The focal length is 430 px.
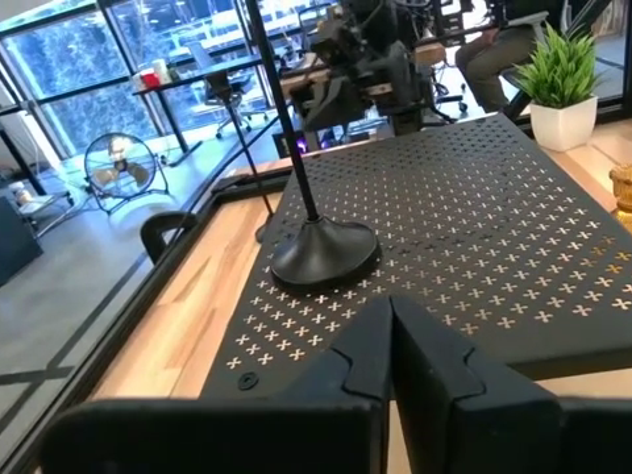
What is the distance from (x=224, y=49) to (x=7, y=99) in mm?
2591

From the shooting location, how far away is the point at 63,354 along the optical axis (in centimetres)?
253.8

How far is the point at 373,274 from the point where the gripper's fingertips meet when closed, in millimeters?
150

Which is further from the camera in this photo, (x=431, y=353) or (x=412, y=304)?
(x=412, y=304)

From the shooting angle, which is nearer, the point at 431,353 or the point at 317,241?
the point at 431,353

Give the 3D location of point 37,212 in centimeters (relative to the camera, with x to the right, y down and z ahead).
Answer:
(-303.5, -26.5, 491.1)

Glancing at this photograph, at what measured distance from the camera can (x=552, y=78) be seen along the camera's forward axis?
63.3 cm

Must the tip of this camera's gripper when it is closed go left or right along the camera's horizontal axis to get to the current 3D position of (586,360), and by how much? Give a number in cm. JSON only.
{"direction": "right", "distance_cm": 9.3}

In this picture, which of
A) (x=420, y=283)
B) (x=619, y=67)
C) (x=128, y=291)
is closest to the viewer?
(x=420, y=283)

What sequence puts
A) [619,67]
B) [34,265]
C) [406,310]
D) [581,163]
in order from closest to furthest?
[406,310] < [581,163] < [619,67] < [34,265]

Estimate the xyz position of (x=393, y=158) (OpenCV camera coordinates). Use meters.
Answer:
(0.078, -0.078, 0.422)

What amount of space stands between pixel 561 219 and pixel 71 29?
621.3cm

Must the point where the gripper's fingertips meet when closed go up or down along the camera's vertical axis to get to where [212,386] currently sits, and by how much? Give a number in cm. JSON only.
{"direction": "down", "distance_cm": 5.3}

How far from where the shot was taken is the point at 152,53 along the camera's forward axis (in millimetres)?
5264

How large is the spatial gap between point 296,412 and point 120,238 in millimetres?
4225

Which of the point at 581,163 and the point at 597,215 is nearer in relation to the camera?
the point at 597,215

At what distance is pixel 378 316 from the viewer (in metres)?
0.089

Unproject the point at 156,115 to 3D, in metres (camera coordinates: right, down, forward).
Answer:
(-1.974, -1.514, 5.491)

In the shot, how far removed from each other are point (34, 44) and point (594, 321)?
6481 mm

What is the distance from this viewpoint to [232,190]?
2.904 feet

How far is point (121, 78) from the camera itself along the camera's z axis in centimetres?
534.5

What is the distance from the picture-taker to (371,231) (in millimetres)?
306

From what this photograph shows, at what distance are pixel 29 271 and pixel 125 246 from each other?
2.940ft

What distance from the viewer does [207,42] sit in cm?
523.1

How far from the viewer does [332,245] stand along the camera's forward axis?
0.267 metres

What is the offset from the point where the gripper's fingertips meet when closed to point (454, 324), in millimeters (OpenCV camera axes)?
(48, 22, 94)

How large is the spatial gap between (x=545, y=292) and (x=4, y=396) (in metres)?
2.874
